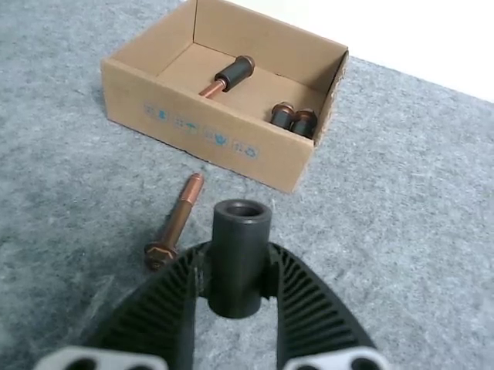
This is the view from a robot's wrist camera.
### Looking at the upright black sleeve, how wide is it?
0.020 m

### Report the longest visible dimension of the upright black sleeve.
0.041 m

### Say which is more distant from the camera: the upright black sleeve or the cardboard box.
the cardboard box

